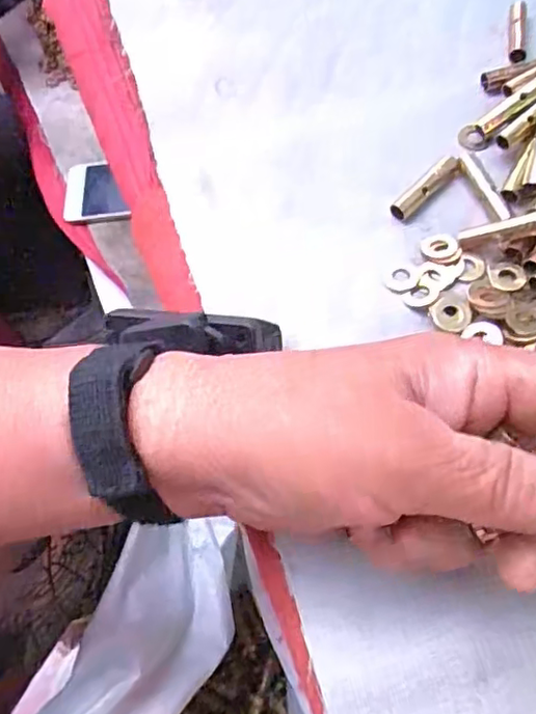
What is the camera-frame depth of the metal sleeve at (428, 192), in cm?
31.5
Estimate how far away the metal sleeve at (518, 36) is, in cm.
37.0
